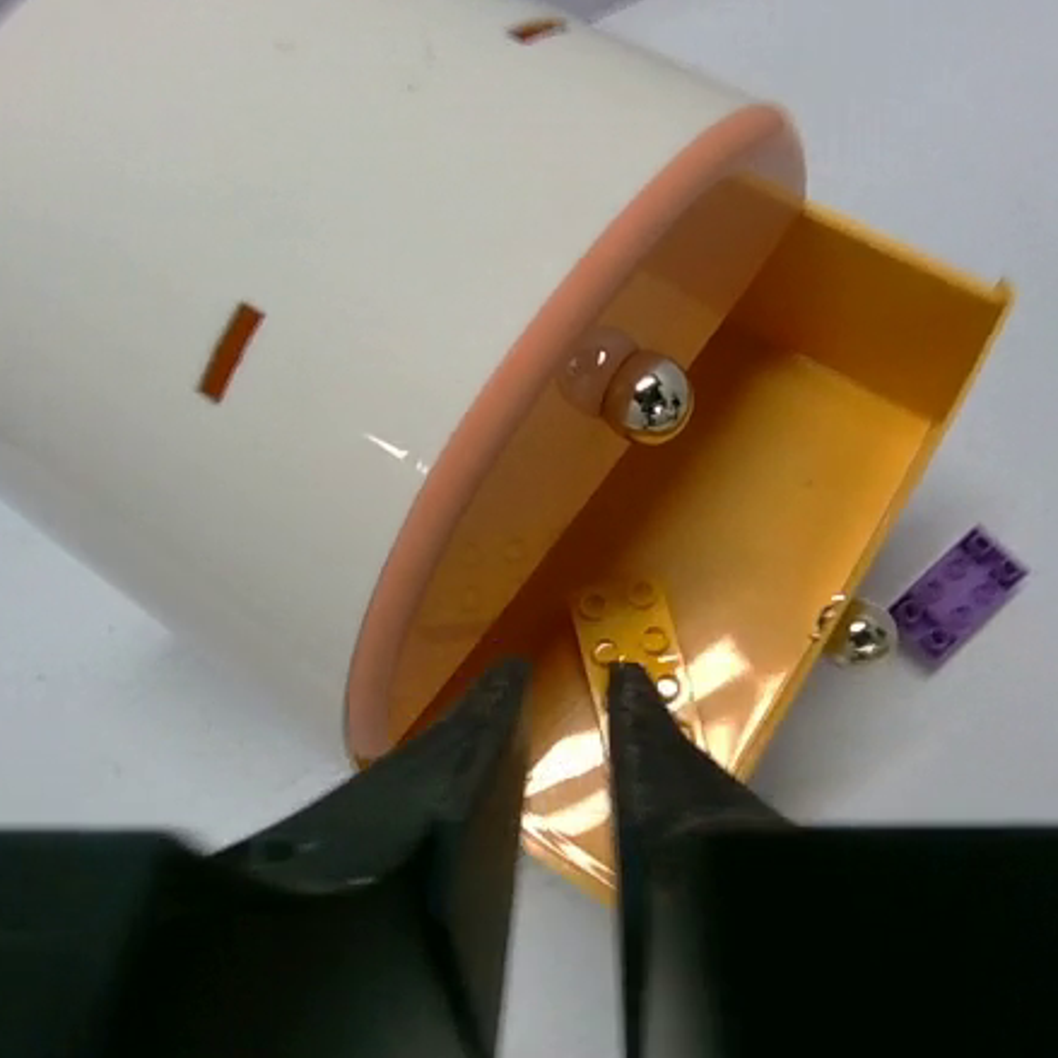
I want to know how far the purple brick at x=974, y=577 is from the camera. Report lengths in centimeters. 41.9 cm.
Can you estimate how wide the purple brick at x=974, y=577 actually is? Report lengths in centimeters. 3.2 cm.
